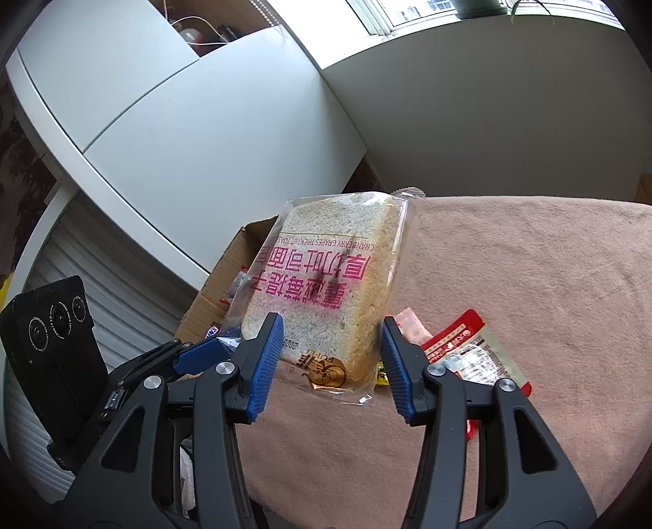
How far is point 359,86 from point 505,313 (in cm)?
68.4

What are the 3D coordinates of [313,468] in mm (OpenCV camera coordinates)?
(-12, 196, 170)

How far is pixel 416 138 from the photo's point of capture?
65.7 cm

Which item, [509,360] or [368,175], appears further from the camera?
[368,175]

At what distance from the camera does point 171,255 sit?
37.5 cm

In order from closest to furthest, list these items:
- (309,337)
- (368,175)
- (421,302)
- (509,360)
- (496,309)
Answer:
(309,337) → (509,360) → (496,309) → (421,302) → (368,175)

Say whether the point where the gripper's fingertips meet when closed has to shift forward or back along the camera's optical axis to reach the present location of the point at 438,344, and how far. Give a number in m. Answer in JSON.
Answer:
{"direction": "forward", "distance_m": 0.065}

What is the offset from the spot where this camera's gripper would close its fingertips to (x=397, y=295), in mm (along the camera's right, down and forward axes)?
(72, 4, 121)

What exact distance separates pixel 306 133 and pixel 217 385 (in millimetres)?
635

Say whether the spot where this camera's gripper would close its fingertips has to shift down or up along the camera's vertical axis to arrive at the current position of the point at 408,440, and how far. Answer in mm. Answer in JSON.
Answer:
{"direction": "down", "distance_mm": 110}

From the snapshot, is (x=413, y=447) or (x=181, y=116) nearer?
(x=413, y=447)

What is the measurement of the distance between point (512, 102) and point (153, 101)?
786mm

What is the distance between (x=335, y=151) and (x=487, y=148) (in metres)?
0.44

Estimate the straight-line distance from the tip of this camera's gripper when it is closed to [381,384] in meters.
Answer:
0.11

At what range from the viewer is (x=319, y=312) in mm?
116

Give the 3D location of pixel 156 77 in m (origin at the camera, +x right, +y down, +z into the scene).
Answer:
(-0.323, -0.341, 0.297)

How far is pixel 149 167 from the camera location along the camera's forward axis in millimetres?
332

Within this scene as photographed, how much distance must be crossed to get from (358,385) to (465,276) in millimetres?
175

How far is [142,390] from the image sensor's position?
0.06m

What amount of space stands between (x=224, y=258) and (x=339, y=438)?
1.085ft

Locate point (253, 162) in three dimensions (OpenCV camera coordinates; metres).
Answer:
(-0.156, -0.201, 0.492)

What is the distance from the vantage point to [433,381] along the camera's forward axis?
6.9 cm

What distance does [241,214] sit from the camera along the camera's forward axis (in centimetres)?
48.3

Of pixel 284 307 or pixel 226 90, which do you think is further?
pixel 226 90

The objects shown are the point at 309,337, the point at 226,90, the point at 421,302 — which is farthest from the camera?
the point at 226,90

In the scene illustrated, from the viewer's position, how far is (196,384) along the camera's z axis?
6.5 cm

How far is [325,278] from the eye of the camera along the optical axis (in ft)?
0.40
